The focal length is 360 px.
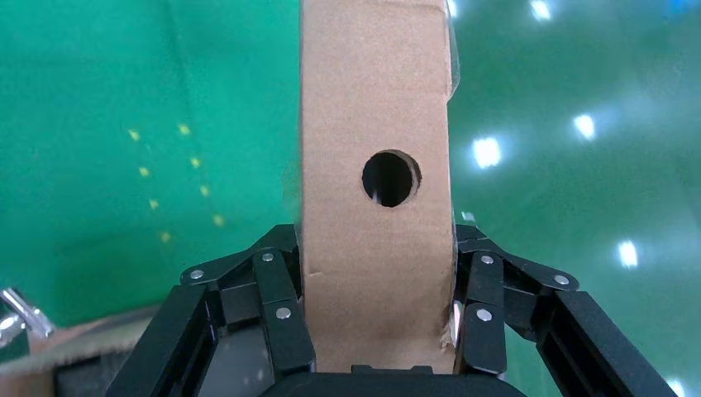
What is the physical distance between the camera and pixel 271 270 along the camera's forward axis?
10.9 cm

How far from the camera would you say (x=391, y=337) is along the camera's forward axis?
11.7 cm

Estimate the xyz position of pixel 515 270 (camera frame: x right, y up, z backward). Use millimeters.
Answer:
(53, -22, -117)

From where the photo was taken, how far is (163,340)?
8.3cm

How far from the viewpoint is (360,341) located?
11.6cm

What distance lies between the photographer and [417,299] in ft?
0.389

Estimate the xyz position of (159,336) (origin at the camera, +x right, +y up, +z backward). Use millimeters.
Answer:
(-45, -31, -84)

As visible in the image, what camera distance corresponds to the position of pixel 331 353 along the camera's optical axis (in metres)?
0.115

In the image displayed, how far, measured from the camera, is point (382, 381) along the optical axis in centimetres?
6.9

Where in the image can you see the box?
(376, 107)

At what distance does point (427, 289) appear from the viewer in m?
0.119
